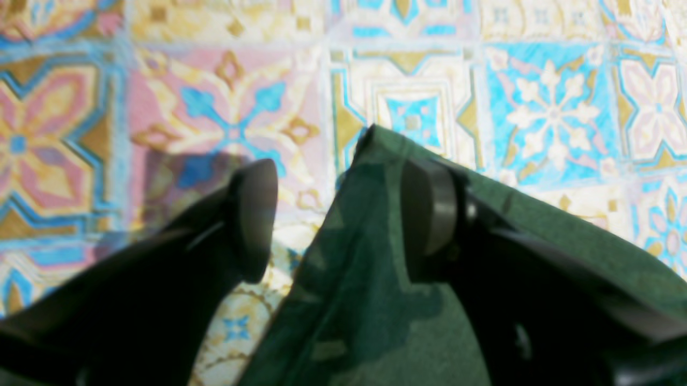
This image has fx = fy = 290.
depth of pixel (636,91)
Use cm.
18.5
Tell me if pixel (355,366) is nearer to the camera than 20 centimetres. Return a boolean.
True
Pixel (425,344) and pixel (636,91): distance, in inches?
8.2
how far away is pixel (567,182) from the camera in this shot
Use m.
0.169
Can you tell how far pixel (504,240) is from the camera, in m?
0.068
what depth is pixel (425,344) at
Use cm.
13.4
